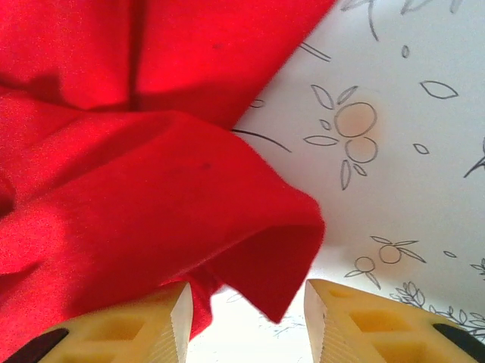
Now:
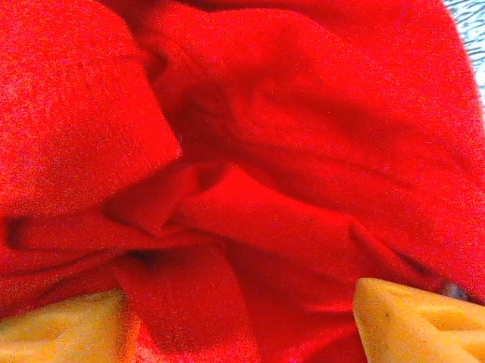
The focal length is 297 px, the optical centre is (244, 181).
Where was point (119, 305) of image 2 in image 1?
on the gripper
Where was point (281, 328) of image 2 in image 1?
out of view
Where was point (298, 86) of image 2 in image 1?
out of view
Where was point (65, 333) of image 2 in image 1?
on the gripper
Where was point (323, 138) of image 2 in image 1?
out of view
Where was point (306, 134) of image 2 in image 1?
out of view
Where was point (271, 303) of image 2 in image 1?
out of view
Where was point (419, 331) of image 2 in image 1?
on the gripper
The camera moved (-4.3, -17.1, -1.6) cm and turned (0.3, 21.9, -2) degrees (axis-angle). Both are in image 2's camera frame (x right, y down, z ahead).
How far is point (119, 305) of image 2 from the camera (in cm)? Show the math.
Same point in image 1: it moves with the camera, so can't triangulate
Estimated depth ≈ 7.8 cm
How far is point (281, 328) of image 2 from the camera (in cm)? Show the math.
Same point in image 1: out of view, so can't triangulate
Estimated depth ≈ 9.6 cm
